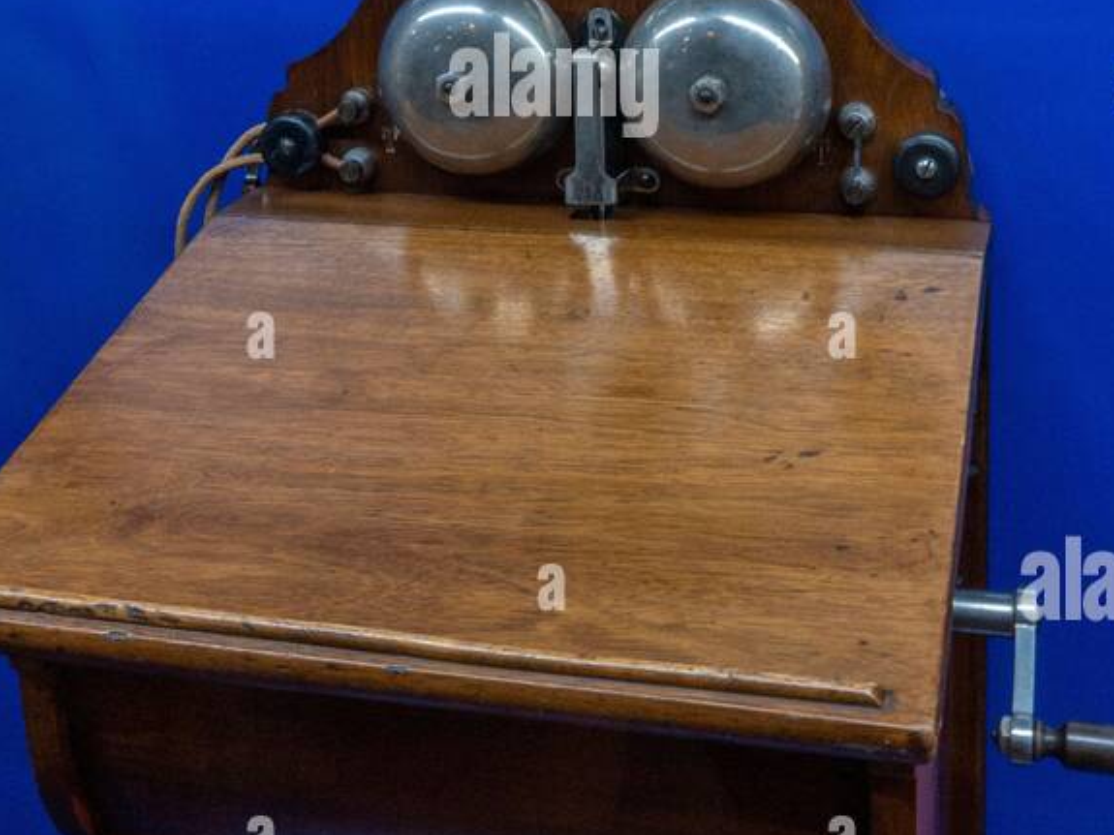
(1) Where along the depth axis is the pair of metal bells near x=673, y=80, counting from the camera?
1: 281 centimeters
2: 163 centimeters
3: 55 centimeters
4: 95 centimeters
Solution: 4
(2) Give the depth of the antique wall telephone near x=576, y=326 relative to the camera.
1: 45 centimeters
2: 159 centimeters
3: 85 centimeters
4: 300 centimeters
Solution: 3
